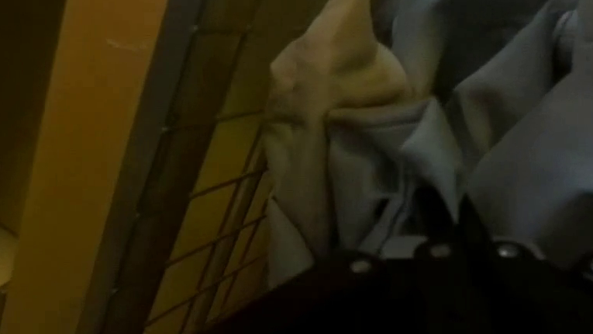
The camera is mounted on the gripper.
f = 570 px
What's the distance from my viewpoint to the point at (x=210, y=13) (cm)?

16.4 centimeters

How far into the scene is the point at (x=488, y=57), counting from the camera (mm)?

237 millimeters

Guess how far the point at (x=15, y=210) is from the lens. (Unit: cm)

89.1 centimeters

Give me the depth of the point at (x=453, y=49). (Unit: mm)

241 millimeters

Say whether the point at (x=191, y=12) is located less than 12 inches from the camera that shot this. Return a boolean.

true

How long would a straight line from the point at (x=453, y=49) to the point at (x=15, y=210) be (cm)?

82.2 centimeters

